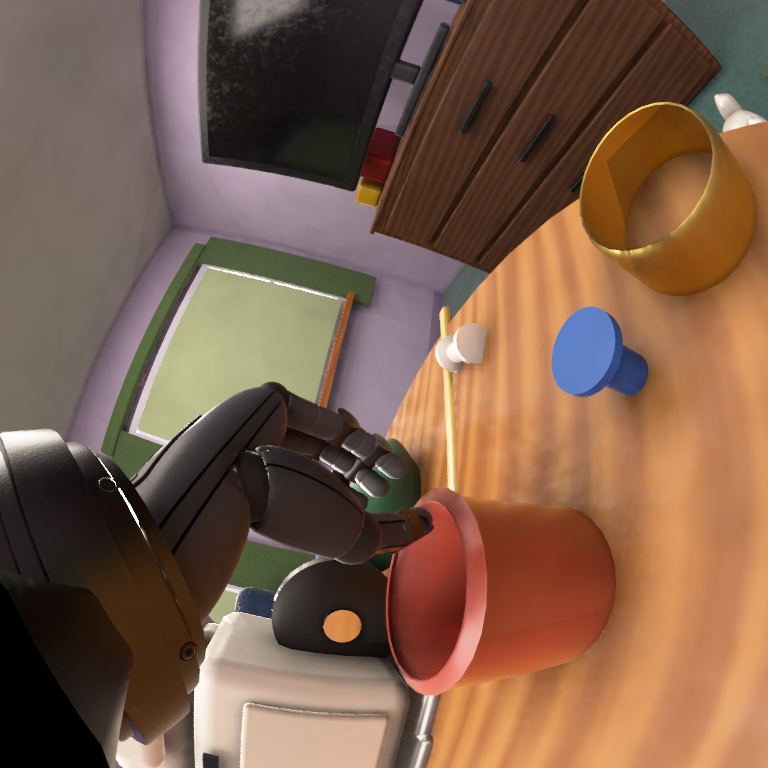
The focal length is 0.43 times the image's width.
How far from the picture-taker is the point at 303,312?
2.41 metres

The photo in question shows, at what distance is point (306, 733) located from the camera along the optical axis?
16.3 centimetres

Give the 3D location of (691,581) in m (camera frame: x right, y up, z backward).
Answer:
(0.128, -0.083, -0.076)

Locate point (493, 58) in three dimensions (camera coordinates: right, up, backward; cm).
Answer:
(35.4, 105.3, -64.8)

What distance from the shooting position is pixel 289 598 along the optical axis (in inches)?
11.16

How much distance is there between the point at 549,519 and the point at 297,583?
27.2 cm

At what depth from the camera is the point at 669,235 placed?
0.288ft

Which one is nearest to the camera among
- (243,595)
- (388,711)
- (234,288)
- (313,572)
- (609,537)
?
(609,537)

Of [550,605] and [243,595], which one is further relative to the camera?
[243,595]

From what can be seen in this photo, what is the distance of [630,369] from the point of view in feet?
0.43

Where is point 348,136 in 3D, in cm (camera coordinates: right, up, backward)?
(-15.0, 104.5, -111.3)

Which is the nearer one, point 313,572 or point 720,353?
point 720,353

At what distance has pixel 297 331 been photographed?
2344 millimetres

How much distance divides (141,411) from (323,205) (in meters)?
1.99

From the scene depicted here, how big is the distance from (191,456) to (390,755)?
0.37 metres

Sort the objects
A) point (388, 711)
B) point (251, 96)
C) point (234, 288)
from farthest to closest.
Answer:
1. point (234, 288)
2. point (251, 96)
3. point (388, 711)

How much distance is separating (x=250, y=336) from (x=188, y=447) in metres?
2.37

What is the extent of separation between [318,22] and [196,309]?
6.781 ft

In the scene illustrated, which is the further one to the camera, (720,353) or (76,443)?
(720,353)

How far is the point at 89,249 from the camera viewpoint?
1.44m

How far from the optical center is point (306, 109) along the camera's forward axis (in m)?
0.99

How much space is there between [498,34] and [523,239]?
0.95 m

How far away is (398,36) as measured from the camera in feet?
2.24
